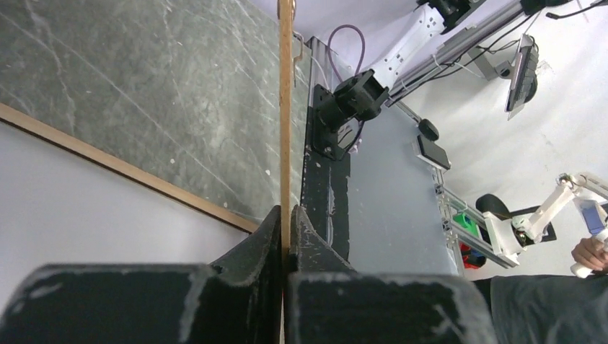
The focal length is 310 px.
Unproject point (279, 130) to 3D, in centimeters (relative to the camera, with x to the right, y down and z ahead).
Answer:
(-4.7, -8.0, 59.5)

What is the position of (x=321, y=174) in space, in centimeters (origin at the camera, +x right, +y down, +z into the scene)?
(3.4, 0.6, 61.8)

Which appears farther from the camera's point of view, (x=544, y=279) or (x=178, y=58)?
(x=544, y=279)

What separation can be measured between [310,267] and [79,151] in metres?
0.37

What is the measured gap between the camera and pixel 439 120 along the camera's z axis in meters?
1.35

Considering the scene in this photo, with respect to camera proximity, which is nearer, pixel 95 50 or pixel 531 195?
pixel 95 50

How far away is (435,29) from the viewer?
610 mm

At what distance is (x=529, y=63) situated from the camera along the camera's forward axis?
737 mm

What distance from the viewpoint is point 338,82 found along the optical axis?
0.83 metres

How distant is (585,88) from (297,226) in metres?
1.55

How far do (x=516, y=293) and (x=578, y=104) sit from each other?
2.765ft

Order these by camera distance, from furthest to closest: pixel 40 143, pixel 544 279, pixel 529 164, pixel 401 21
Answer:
pixel 529 164
pixel 544 279
pixel 401 21
pixel 40 143

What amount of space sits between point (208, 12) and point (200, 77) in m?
0.17

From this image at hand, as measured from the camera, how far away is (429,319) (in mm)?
31

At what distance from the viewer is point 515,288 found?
97.0 centimetres

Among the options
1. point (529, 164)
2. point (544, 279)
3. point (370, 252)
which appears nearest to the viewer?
point (370, 252)

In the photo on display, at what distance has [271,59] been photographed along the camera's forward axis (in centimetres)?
67.6

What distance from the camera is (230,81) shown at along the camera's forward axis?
0.56 metres

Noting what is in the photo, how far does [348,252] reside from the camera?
0.57 meters

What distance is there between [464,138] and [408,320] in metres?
1.62

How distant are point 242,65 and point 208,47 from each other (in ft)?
0.23

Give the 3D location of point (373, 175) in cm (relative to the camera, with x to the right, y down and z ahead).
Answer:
(16.7, 0.9, 75.1)

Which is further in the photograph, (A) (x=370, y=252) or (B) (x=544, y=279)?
(B) (x=544, y=279)
